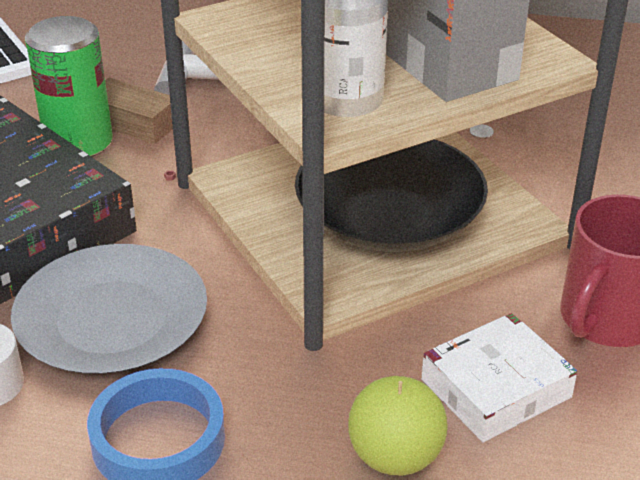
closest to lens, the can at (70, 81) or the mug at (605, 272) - The mug.
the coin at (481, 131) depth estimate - 1.10 m.
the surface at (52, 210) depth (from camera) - 0.92 m.
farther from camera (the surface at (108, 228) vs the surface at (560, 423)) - The surface at (108, 228).
